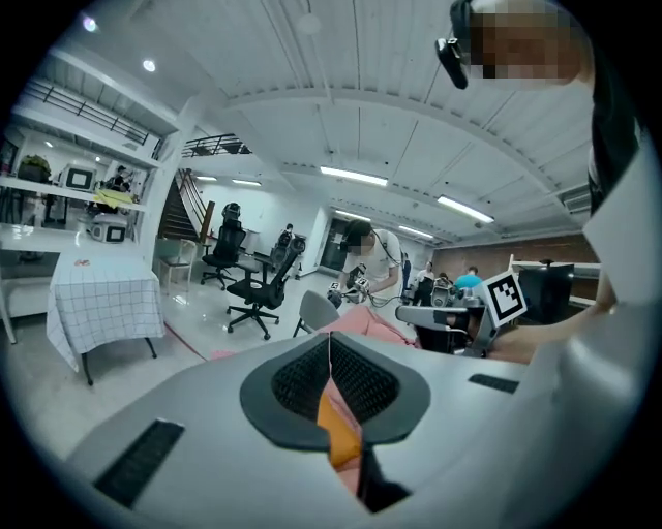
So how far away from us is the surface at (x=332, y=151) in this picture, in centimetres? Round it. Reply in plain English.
The depth of the surface at (x=332, y=151) is 255 centimetres.
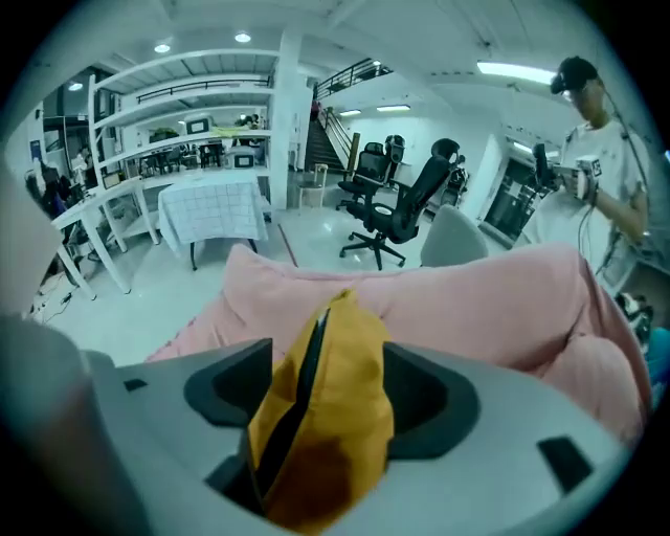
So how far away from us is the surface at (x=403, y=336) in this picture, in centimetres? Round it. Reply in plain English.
The depth of the surface at (x=403, y=336) is 17 centimetres.
